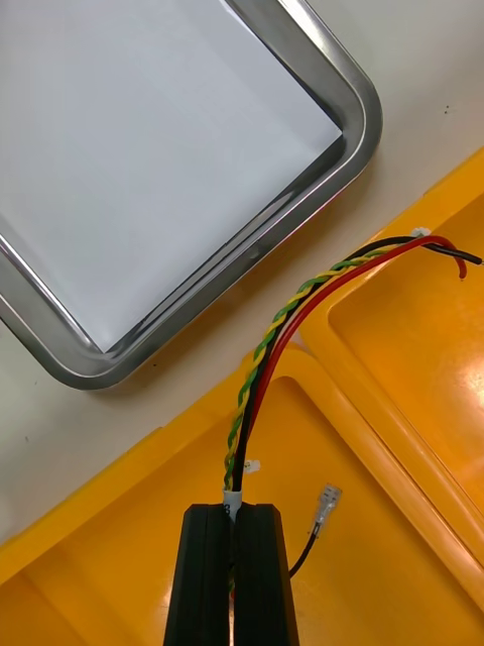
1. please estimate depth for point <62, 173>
26.4 cm
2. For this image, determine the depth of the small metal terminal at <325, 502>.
28.1 cm
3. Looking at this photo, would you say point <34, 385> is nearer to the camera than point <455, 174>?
no
